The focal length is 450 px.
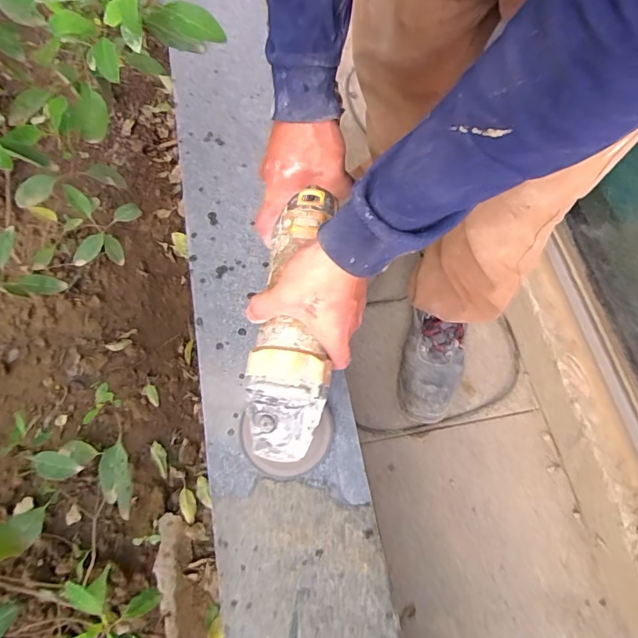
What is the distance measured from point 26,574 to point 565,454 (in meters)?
0.799

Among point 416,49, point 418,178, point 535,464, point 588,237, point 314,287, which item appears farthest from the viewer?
point 535,464

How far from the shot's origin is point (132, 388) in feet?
1.877

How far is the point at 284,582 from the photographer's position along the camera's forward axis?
0.404 metres

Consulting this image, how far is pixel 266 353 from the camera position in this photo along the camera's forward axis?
377 mm

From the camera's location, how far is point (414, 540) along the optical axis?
2.553 ft

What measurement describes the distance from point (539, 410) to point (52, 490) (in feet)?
2.590

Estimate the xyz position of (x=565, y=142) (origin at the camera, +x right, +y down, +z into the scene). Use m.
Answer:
(0.144, -0.103, 0.265)

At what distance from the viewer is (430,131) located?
309mm

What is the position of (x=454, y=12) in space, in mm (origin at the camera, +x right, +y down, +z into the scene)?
(151, -342, 506)

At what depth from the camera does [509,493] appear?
0.790 meters

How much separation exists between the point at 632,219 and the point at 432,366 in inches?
14.69

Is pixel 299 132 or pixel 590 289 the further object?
pixel 590 289

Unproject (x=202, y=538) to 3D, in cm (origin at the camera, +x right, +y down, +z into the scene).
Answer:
(-13.0, 24.5, 50.8)

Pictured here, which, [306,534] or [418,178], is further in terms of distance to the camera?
[306,534]

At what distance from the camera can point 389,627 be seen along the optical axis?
39.1cm

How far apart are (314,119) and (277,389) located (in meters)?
0.226

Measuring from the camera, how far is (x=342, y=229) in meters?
0.346

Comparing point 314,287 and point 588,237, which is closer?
point 314,287

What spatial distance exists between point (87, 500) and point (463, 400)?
0.644 m

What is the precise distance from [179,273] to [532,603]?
2.468 ft

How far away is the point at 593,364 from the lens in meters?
0.768

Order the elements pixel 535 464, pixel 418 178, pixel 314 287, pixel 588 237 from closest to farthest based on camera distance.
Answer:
pixel 418 178 → pixel 314 287 → pixel 588 237 → pixel 535 464
